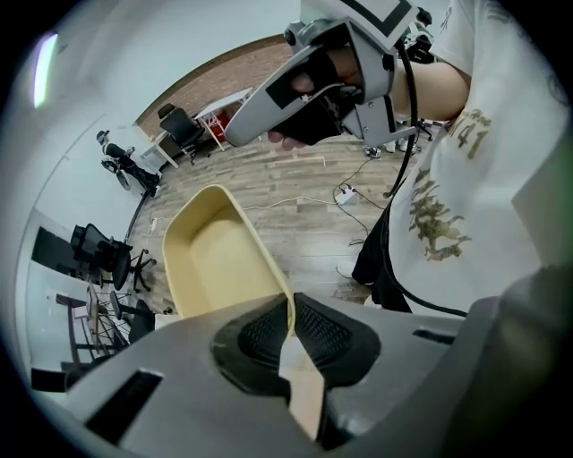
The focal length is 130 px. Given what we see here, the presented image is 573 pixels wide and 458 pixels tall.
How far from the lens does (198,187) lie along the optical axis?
1.747m

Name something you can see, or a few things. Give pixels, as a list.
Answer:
- container [216,260]

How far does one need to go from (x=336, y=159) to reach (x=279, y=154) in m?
0.713

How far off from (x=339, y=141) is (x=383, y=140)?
6.026ft

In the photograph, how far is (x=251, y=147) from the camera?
1.853 m

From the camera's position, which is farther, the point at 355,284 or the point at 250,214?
the point at 250,214

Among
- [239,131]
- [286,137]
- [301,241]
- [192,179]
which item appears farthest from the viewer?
[192,179]

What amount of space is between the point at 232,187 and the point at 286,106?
5.454 ft

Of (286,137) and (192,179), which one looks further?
(192,179)

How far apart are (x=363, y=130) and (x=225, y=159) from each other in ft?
7.465

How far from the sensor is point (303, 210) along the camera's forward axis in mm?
1213

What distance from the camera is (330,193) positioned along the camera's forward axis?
4.020ft

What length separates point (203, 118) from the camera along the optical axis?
1.588m

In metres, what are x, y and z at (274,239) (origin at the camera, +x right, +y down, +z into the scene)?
(-0.115, 0.106, 1.158)

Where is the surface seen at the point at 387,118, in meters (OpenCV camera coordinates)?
(0.092, -0.101, 0.088)

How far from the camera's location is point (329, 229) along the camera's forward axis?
1091mm

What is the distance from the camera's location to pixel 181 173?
212.0 centimetres

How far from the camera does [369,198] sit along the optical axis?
3.693ft
